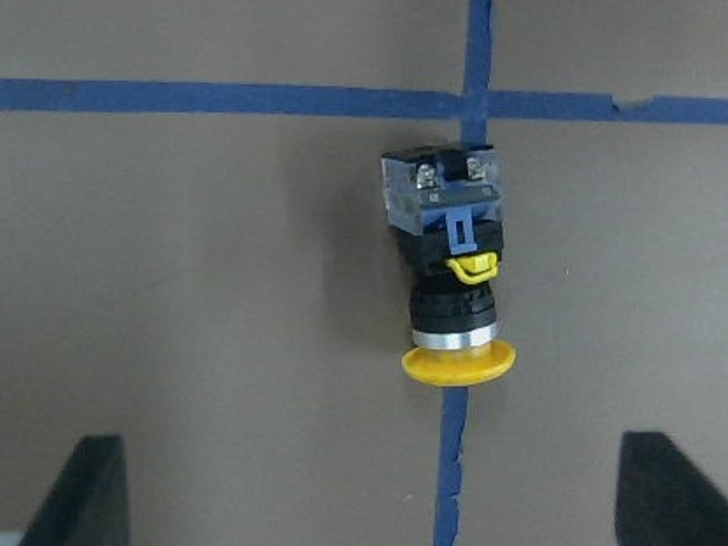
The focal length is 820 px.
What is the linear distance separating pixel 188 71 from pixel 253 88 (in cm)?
2.2

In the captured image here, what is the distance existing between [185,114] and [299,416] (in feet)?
0.38

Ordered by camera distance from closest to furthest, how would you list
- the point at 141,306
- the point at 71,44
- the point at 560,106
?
1. the point at 71,44
2. the point at 141,306
3. the point at 560,106

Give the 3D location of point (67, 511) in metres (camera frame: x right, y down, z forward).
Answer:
(-0.043, 0.035, 0.117)

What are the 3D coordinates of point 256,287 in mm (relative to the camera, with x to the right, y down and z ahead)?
(-38, 5, 287)

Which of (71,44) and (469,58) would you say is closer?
(71,44)

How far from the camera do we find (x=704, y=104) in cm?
31.9

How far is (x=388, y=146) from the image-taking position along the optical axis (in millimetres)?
290

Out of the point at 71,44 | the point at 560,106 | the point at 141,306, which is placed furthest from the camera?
the point at 560,106

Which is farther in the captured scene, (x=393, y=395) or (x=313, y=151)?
(x=393, y=395)

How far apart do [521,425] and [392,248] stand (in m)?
0.09

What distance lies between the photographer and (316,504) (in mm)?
309

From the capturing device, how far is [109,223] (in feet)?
0.89

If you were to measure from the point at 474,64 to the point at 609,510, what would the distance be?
0.19 m

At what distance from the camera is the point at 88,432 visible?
28.1 cm

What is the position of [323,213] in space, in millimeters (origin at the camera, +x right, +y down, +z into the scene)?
(-14, -21, 289)

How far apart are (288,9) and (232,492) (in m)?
0.17

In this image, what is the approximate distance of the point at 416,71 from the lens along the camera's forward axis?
0.29 metres

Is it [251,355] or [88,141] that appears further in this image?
[251,355]

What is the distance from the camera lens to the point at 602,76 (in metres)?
0.31

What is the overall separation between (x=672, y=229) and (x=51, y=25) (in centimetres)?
23.8

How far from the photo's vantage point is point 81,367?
276 mm

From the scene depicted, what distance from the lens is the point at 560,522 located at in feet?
1.11
